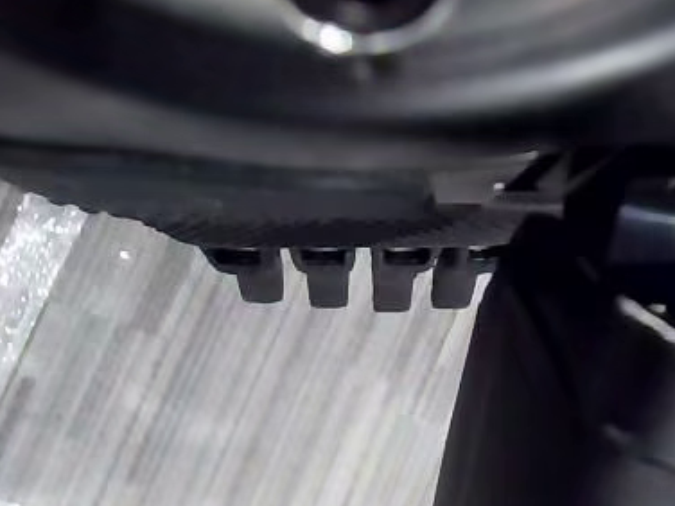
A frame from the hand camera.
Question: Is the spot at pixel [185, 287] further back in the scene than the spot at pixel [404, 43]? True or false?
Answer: True.

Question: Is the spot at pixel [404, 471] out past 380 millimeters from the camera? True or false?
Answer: True.

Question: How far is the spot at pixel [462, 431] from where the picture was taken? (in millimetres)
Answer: 60

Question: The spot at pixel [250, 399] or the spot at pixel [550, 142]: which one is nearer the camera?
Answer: spot at pixel [550, 142]

